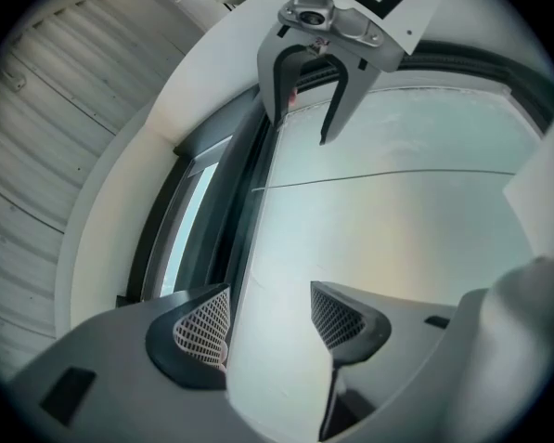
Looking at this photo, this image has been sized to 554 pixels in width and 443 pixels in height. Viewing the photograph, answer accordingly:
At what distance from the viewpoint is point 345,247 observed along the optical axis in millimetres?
176

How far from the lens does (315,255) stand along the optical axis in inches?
7.53

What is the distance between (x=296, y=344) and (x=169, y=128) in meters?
0.998

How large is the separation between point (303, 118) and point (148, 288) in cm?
93.8

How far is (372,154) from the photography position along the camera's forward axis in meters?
0.203

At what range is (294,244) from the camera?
0.213 m

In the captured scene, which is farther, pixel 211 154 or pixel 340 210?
pixel 211 154

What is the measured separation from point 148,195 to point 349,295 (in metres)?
0.905

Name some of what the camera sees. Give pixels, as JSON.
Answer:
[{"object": "ribbed panels", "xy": [49, 123]}]

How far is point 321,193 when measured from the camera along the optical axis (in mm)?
225

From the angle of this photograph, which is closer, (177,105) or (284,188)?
(284,188)

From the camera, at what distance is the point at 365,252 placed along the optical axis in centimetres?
16.1

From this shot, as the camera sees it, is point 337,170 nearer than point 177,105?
Yes

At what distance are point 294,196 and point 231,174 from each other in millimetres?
118

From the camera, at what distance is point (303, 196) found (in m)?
0.240

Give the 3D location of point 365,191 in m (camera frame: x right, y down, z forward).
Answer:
(0.133, -0.044, 0.189)

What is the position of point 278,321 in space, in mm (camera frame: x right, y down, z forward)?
(3, 143, 175)

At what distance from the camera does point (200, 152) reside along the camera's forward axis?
2.232 feet
